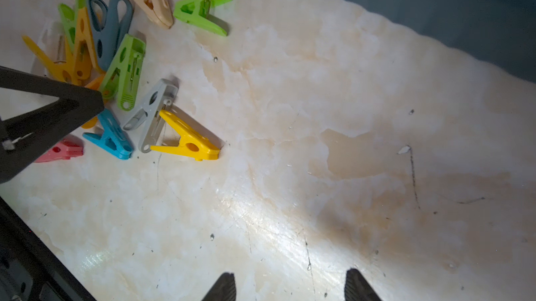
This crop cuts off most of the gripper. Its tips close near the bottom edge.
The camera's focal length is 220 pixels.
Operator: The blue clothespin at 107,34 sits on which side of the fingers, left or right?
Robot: Left
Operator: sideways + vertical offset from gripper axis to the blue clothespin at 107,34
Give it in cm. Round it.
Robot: 15 centimeters to the left / 9 centimeters up
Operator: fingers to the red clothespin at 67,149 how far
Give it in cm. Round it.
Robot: Roughly 24 centimeters
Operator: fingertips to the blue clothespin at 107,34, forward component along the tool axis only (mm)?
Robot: Roughly 143 millimeters
